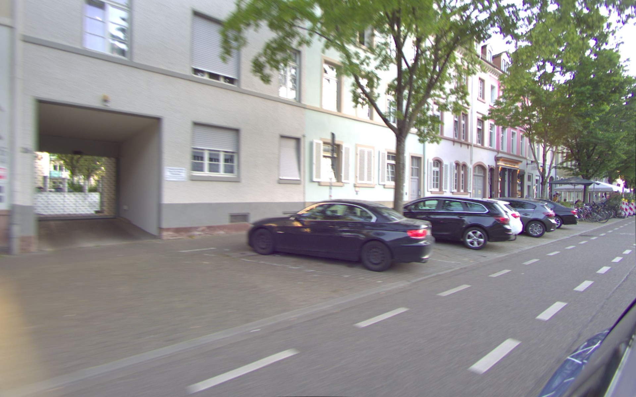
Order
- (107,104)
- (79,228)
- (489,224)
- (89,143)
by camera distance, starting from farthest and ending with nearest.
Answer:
(89,143) → (79,228) → (489,224) → (107,104)

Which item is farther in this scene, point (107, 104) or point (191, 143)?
point (191, 143)

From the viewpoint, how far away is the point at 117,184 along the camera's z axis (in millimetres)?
14655

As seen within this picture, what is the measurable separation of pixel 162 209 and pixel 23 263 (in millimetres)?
3447

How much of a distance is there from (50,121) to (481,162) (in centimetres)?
2414

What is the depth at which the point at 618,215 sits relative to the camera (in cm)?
2427

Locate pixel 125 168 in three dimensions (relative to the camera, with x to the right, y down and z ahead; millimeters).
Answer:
(-7783, -1050, 13587)

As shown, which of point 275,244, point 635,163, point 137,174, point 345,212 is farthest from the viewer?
point 635,163

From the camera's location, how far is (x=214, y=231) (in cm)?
1047

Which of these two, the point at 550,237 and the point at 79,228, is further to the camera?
the point at 550,237

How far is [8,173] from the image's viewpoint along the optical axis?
7.34m

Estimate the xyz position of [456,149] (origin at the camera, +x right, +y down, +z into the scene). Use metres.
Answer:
(9.11, -2.79, 20.97)

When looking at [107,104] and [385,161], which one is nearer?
[107,104]

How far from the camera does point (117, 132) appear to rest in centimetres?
1244

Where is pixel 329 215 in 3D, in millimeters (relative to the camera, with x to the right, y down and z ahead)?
(408, 535, 8764)

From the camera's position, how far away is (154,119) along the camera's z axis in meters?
10.2

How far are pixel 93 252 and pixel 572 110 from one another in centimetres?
2247

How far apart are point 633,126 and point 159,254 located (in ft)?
103

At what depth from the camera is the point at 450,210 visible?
10.1 metres

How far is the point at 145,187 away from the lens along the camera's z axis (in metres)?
11.1

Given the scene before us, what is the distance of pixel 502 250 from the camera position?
9458 mm

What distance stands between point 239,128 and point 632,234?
54.6 feet

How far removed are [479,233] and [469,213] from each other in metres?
0.95
